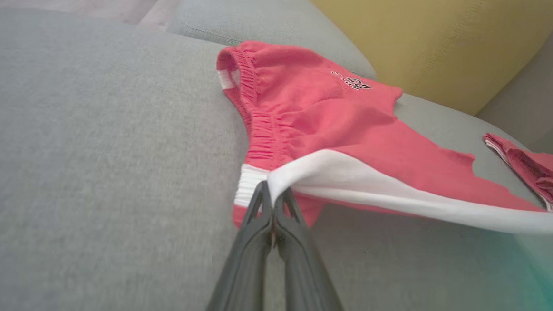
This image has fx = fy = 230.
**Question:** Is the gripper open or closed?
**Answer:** Closed, pinching fabric

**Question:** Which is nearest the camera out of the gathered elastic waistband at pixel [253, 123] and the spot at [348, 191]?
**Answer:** That's the spot at [348, 191].

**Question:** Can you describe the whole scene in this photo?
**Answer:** A gripper is pinching the white edge of a coral-red piece of clothing with a gathered band and a small dark print. The clothing rests on a grey cushioned surface, with a yellow cushion behind it. Another piece of red fabric is partly visible at the right edge.

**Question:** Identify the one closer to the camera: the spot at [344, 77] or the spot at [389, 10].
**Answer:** Pretty sure it's the spot at [344, 77].

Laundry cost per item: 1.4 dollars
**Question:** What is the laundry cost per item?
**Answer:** The laundry cost is 1.4 dollars per item.

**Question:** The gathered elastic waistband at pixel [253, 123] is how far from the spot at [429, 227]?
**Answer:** They're about 17.3 cm apart.

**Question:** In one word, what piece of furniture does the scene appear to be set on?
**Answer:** Sofa

